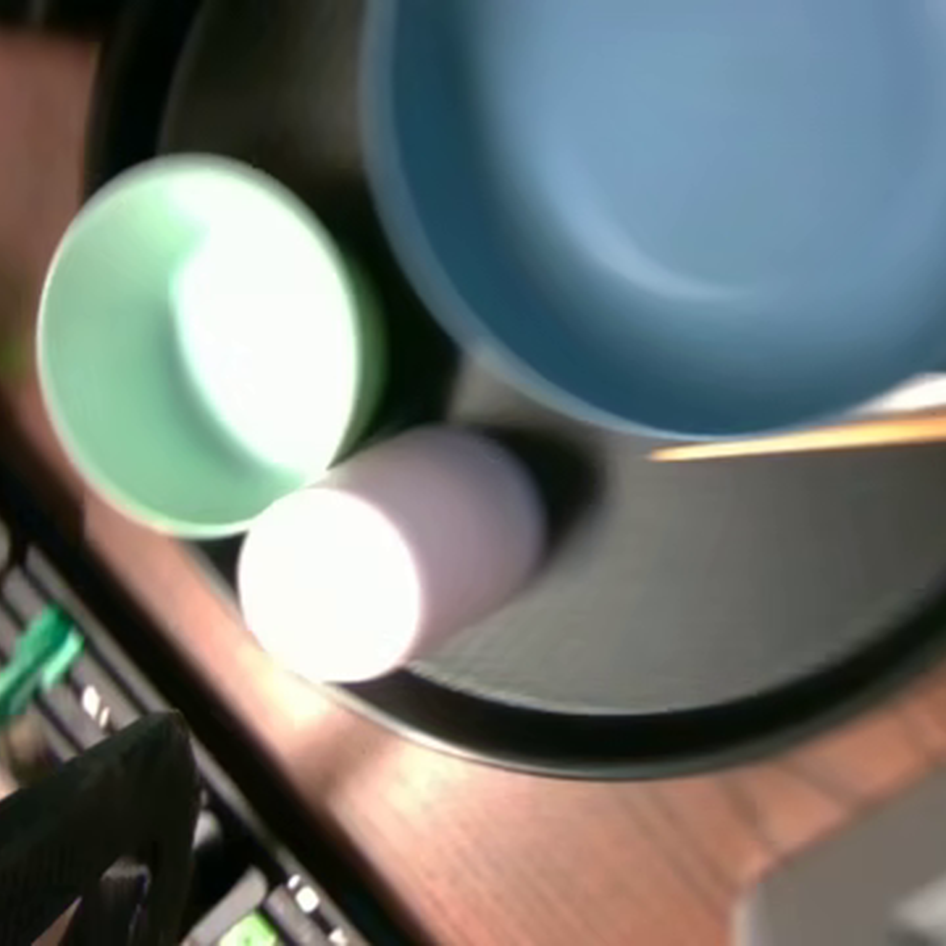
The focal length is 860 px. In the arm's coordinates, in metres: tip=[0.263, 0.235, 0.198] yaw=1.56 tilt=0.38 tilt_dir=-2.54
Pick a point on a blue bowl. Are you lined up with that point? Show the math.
Blue bowl: at (773, 185)
Spot straight below the gripper: (717, 503)
Error right in the picture ≈ 0.016 m
Error up in the picture ≈ 0.103 m
Picture right, in the arm's axes = (cos(yaw), sin(yaw)) = (cos(1.56), sin(1.56)) = (0.011, 1.000)
Picture up, in the arm's axes = (-sin(yaw), cos(yaw)) = (-1.000, 0.011)
Move = error right * picture right + error up * picture up = 0.016 * (0.011, 1.000) + 0.103 * (-1.000, 0.011) = (-0.103, 0.017) m
Target = tip + move = (0.263, 0.235) + (-0.103, 0.017) = (0.160, 0.252) m
Length of the move = sqrt((-0.103)^2 + 0.017^2) = 0.104 m
Lined up (within 0.02 m)? 0.104 >= 0.02, so no
